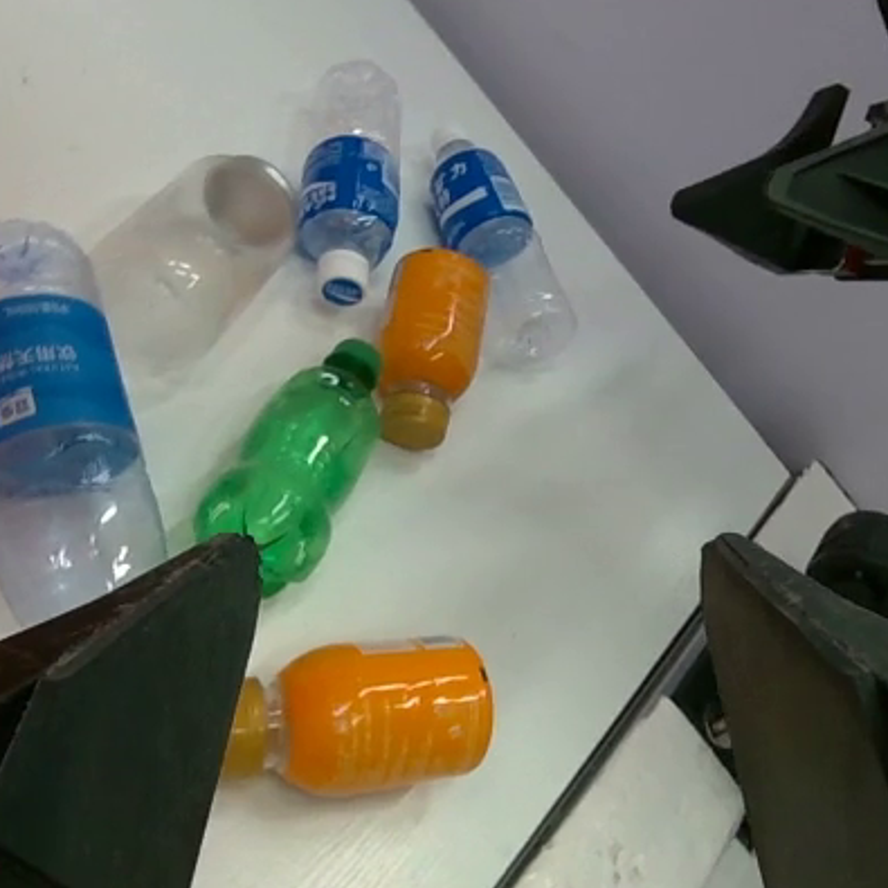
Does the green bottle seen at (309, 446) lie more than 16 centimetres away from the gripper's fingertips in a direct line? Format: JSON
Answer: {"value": true}
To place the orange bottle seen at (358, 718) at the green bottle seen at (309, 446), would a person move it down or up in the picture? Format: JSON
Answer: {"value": "up"}
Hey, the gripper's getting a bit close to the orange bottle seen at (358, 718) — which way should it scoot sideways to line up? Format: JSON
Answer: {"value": "left"}
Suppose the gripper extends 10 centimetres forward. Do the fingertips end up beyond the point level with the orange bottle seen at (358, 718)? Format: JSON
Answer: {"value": true}
